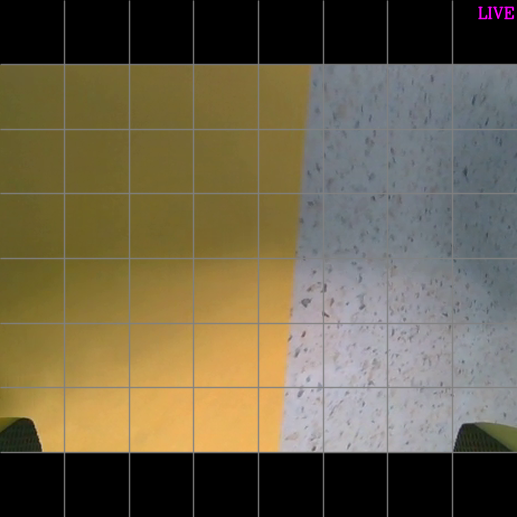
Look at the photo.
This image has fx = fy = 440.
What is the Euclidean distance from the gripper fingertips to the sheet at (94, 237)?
2.4 inches.
